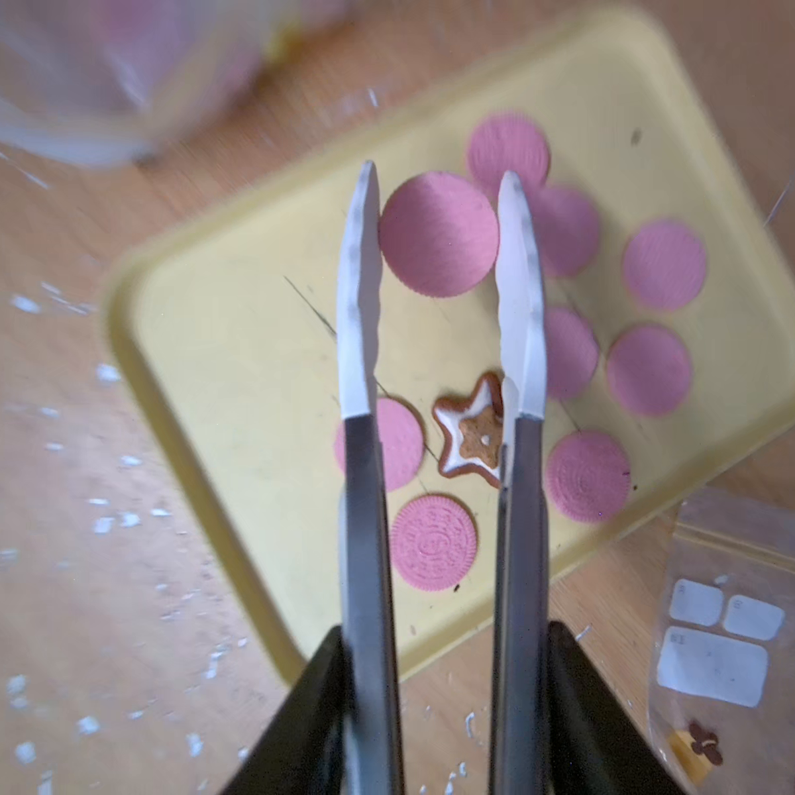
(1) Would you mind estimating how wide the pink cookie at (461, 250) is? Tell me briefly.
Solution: Something like 3.4 cm.
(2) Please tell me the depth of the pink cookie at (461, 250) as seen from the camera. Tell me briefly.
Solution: Estimated at 12.5 cm.
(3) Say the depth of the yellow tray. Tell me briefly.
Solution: 21.7 cm.
